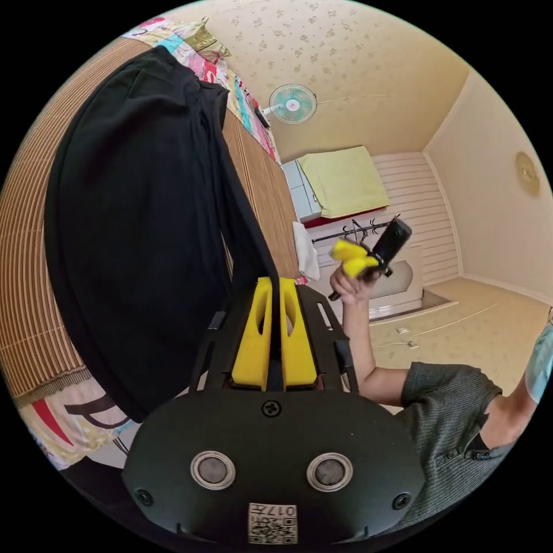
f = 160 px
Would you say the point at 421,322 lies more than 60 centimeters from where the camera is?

Yep

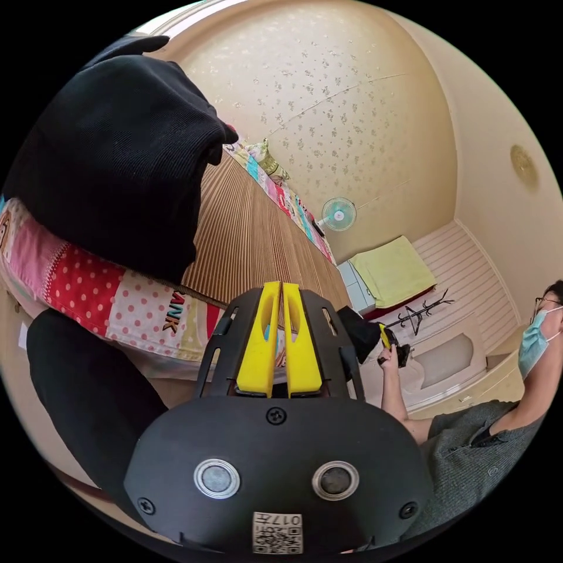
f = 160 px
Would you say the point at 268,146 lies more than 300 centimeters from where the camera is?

Nope

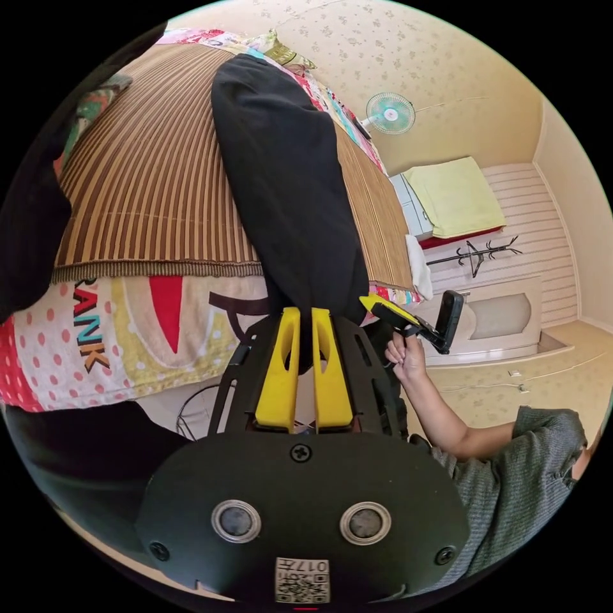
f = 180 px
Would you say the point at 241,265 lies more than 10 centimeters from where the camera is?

Yep

